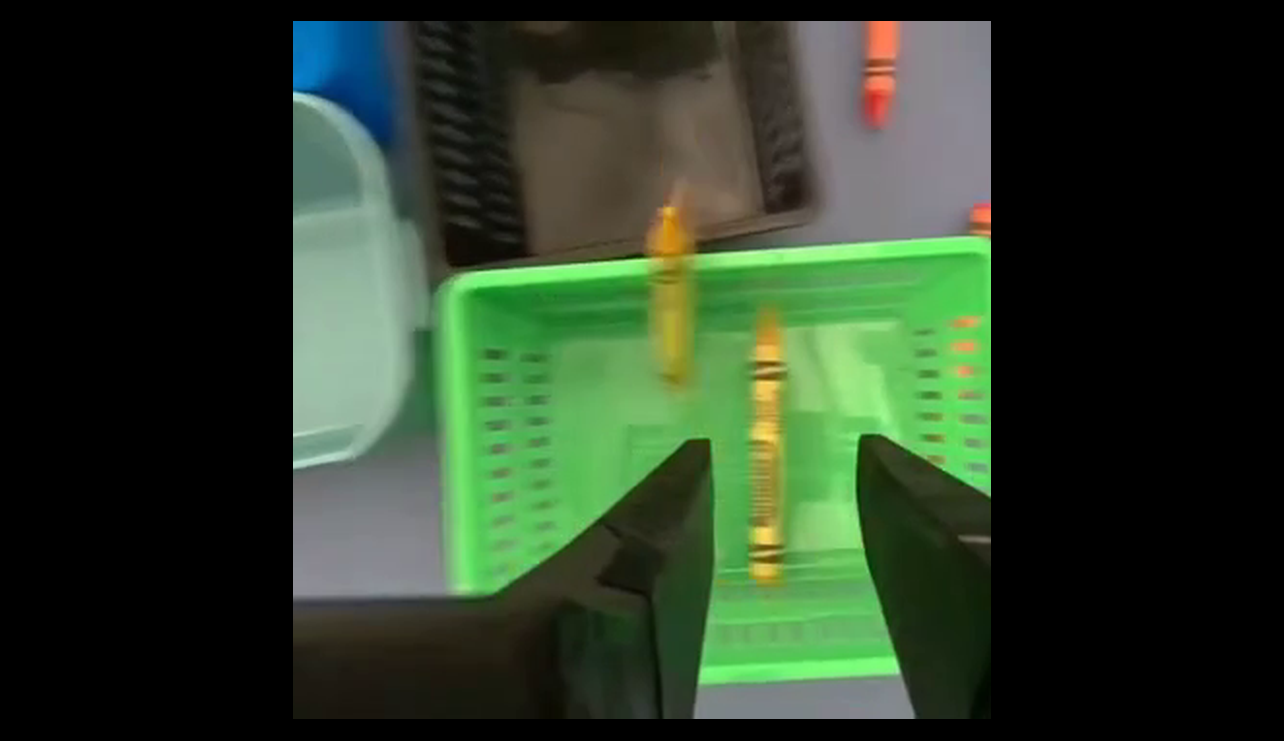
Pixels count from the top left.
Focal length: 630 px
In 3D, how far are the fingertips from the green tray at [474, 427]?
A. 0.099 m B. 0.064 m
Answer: A. 0.099 m
